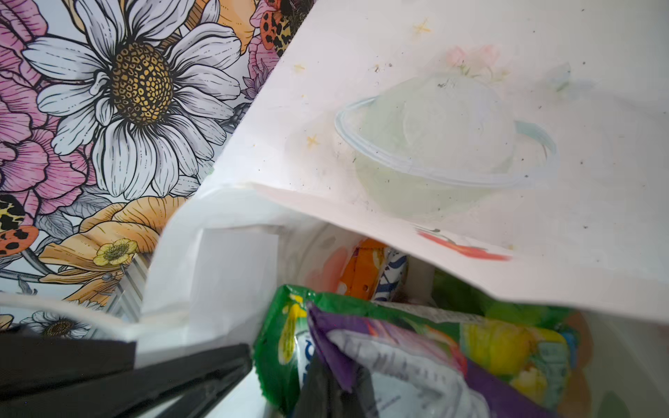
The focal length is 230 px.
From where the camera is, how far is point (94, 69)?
11.58 inches

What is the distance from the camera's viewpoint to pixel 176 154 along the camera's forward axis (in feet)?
1.401

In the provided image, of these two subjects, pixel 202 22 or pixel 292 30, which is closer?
pixel 202 22

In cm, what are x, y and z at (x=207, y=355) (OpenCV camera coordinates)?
(-4.7, 4.9, 9.2)

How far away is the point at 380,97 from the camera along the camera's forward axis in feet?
1.141

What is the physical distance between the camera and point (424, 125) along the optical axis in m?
0.320

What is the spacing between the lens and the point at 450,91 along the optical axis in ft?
1.033

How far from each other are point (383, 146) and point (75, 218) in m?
0.483

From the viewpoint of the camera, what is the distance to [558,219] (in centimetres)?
25.5

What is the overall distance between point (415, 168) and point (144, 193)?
0.460 m

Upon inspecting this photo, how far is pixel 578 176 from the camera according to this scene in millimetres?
255

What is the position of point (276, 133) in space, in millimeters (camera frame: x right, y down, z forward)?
(-89, -140, 403)

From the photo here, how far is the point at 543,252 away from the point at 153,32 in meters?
0.544

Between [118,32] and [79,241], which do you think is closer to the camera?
[118,32]

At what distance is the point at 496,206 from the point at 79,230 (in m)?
0.607

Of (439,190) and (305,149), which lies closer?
(439,190)

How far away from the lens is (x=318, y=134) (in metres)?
0.374

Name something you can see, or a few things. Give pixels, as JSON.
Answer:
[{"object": "purple grape pouch", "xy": [398, 347]}, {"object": "orange packet", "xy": [361, 275]}]
